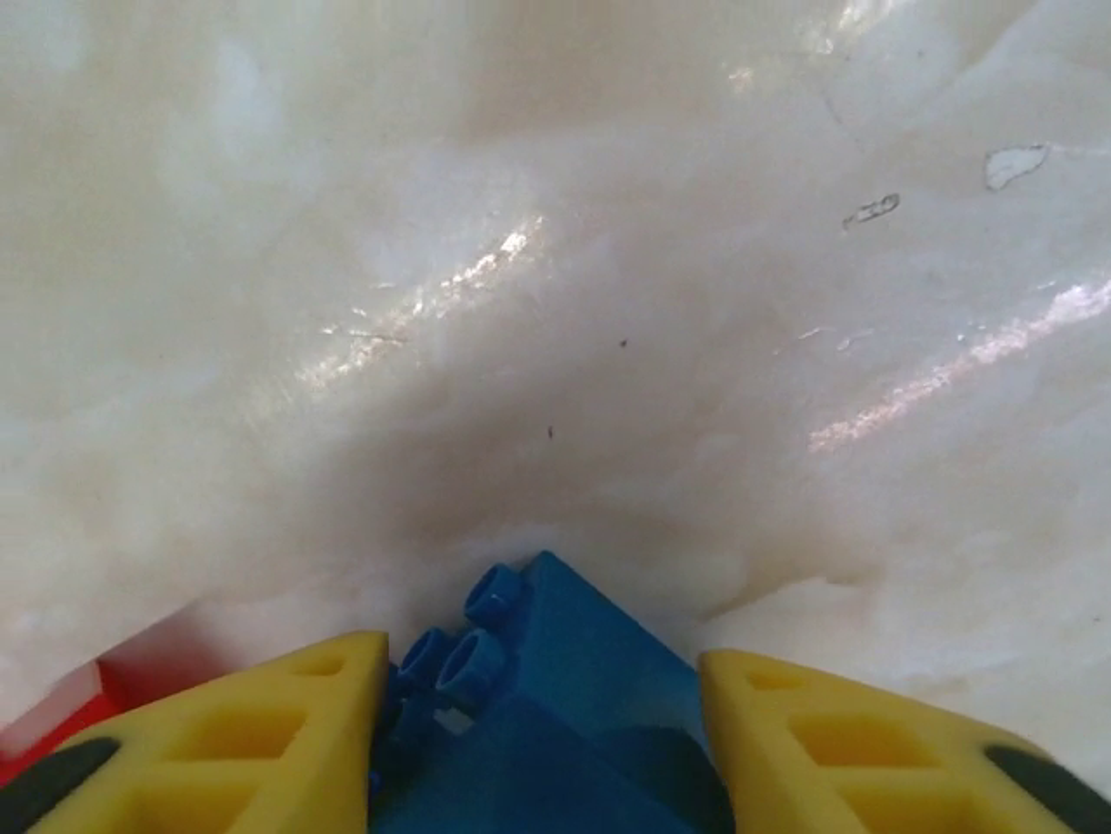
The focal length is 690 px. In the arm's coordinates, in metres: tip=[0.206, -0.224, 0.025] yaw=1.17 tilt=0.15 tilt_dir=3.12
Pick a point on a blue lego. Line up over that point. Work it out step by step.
Blue lego: pixel (545, 720)
Where the gripper would land: (549, 672)
Error right in the picture ≈ 0.000 m
Error up in the picture ≈ 0.007 m (measured in the arm's xy plane; from this camera angle, the point appears below the landing spot)
Picture right, in the arm's axes = (cos(yaw), sin(yaw)) = (cos(1.17), sin(1.17)) = (0.390, 0.921)
Picture up, in the arm's axes = (-sin(yaw), cos(yaw)) = (-0.921, 0.390)
Move = error right × picture right + error up × picture up = 0.000 × (0.390, 0.921) + 0.007 × (-0.921, 0.390) = (-0.006, 0.003) m
New position = tip + move = (0.206, -0.224) + (-0.006, 0.003) = (0.200, -0.221) m
Length of the move = √((-0.006)² + 0.003²) = 0.007 m
Lined up before the move (within 0.02 m)? 0.007 < 0.02, so yes
